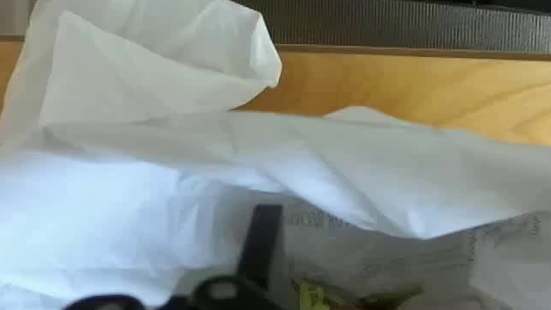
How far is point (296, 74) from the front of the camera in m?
0.447

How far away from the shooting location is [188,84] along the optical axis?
43.4 cm

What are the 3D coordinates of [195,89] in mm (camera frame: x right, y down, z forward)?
(-53, -44, 433)

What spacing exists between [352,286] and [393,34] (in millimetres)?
817

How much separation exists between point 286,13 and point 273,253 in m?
1.068

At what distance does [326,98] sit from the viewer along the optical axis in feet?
1.460

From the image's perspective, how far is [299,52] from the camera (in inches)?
17.60

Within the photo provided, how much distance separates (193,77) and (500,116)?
0.214 metres

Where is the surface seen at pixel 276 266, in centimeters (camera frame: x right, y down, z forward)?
(0.0, 2.4, 13.8)

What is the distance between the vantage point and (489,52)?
0.450 meters

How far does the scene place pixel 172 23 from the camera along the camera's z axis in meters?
0.451

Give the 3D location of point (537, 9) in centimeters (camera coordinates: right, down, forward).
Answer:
(45.3, -25.3, 105.9)

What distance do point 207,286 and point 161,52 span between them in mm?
355

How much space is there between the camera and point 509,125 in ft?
1.419

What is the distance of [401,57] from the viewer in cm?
44.0

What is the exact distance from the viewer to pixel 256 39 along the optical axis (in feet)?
1.444

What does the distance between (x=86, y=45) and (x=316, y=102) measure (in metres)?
0.160

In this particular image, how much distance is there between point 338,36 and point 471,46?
0.805ft
